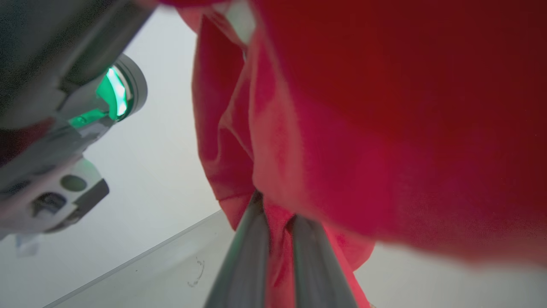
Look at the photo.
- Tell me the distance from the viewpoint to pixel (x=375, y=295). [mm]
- around 536mm
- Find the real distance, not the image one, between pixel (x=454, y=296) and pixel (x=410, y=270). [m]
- around 0.106m
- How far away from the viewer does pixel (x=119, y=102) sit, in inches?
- around 5.2in
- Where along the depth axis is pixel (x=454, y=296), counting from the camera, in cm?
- around 50.6cm
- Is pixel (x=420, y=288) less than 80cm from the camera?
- yes
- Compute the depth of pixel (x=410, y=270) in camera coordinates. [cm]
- around 56.8cm
